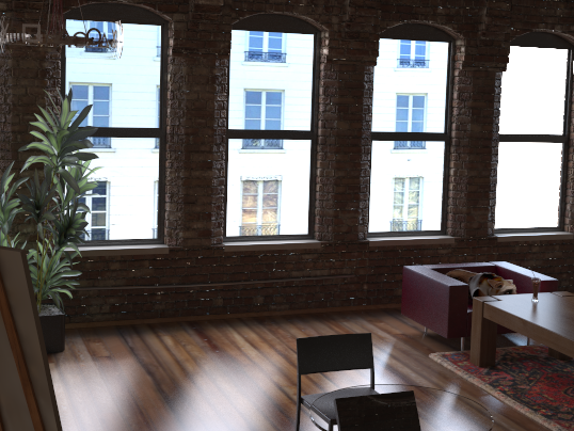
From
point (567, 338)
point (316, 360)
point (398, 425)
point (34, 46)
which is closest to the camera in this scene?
point (398, 425)

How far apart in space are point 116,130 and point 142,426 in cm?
319

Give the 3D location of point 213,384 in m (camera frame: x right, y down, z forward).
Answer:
(-0.52, 1.22, 6.96)

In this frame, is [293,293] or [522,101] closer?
[293,293]

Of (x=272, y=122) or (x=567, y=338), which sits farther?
(x=272, y=122)

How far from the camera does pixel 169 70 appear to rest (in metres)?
8.46

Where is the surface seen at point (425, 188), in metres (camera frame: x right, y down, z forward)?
(1.41, -0.28, 9.58)

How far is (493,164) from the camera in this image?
9644 millimetres

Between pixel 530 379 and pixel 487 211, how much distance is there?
9.24ft

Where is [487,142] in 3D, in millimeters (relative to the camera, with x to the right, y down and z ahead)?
(2048, -747, 9551)

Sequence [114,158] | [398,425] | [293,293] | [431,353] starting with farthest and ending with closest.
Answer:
[293,293], [114,158], [431,353], [398,425]

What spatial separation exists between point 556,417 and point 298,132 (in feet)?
12.6

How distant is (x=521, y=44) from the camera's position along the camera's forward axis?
31.8 feet

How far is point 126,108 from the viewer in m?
8.49

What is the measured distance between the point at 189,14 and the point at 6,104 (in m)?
1.72

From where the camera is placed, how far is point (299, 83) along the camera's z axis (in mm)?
8997

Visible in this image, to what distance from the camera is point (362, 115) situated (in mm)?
9045

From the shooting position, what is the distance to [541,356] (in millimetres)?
7761

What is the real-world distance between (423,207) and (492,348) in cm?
244

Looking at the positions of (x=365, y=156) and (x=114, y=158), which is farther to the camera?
(x=365, y=156)

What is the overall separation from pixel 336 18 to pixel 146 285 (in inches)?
118

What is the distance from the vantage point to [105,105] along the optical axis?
27.6 ft

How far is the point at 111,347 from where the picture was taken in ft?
25.8
